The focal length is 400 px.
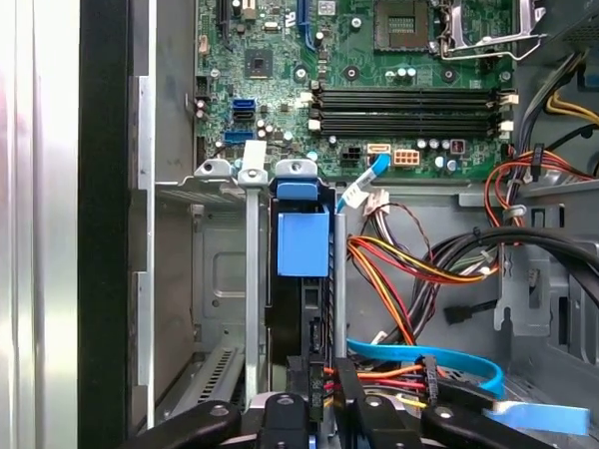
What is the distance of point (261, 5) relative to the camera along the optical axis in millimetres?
303

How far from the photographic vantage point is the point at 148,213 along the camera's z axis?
0.502 feet

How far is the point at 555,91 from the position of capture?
0.941 ft

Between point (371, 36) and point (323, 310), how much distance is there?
230 mm

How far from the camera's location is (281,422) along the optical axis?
3.81 inches

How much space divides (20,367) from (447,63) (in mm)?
422

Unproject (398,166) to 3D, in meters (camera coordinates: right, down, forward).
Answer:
(0.076, -0.045, 0.305)

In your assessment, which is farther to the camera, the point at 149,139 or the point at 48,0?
the point at 48,0

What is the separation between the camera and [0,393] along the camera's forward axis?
319 mm

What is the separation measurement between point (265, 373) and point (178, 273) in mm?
129

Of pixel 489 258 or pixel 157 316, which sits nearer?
pixel 157 316

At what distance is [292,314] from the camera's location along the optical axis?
16.7 centimetres

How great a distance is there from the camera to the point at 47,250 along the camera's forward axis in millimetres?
319

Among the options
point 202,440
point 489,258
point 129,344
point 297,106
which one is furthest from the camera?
point 297,106

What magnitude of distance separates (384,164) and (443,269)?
7.6 centimetres

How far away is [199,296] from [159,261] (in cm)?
8.8

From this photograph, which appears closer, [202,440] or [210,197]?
[202,440]

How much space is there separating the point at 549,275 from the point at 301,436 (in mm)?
239

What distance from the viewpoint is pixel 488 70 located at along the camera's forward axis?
0.998 ft

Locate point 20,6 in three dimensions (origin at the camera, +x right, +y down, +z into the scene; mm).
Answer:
(-229, -179, 318)

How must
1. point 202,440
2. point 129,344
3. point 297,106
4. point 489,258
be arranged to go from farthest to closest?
1. point 297,106
2. point 489,258
3. point 129,344
4. point 202,440

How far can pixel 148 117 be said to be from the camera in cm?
15.3

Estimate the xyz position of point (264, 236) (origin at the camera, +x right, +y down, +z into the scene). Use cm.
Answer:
(-1.5, 0.5, 17.0)
